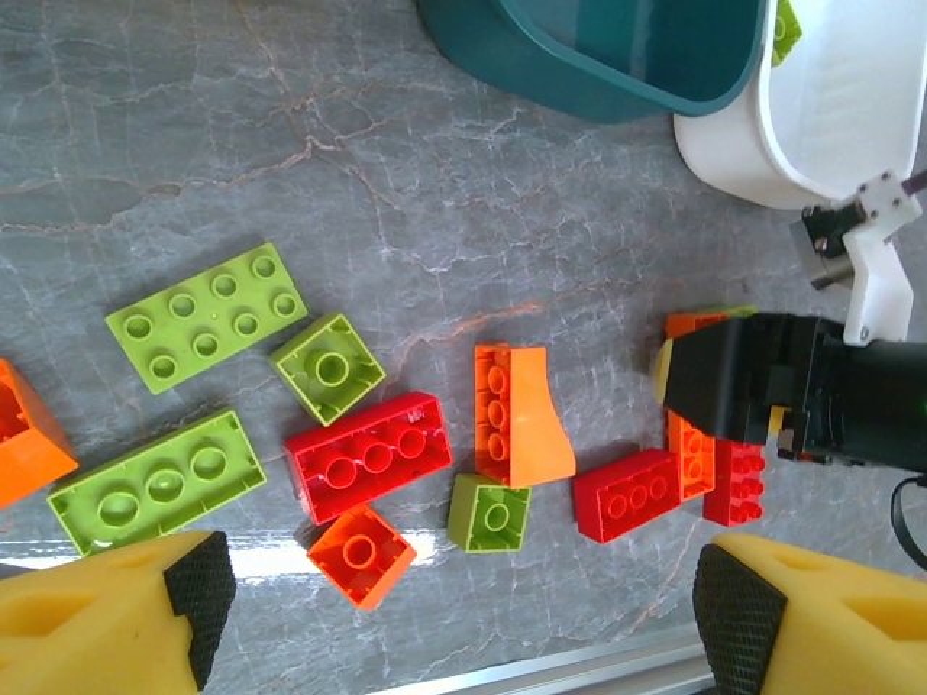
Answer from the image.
Which side of the white tub at column 840, row 116 is the green plate at column 206, row 316 on in the image, left or right?
=> Left
Is the orange sloped brick at column 517, row 416 horizontally offset to the right of the gripper? True or false?
=> True
The orange sloped brick at column 517, row 416 stays where it is. Does the red brick at column 370, row 453 need to be moved left or right to reach it?
=> Right
If the green plate at column 206, row 316 stays put, does the white tub at column 840, row 116 need a nudge closer to the camera or farther from the camera to meet it?
=> Closer
